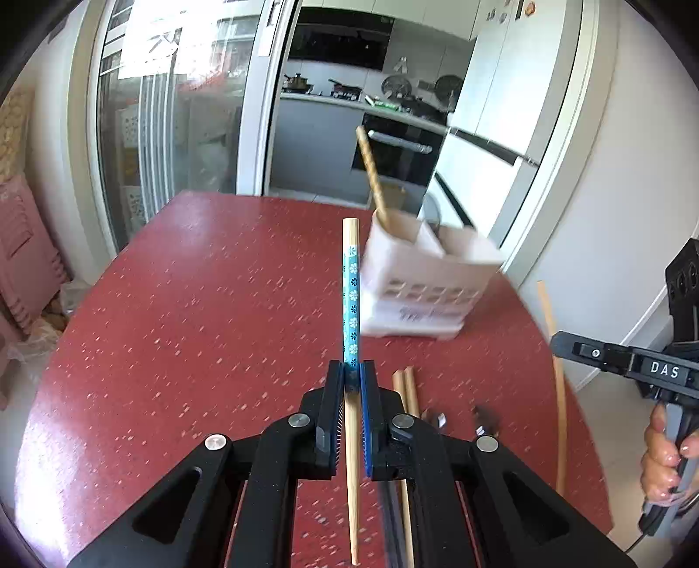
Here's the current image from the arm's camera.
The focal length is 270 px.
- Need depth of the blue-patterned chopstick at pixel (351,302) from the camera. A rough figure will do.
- The blue-patterned chopstick at pixel (351,302) sits about 125 millimeters away.
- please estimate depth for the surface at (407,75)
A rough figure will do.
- Approximately 1657 millimeters.
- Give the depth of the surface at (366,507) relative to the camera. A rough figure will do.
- I'd say 178 millimeters.
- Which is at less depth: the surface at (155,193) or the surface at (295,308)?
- Going with the surface at (295,308).
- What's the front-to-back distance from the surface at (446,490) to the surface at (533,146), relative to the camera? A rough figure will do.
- Just about 442 millimeters.
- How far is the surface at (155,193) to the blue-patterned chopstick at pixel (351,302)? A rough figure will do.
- About 813 millimeters apart.
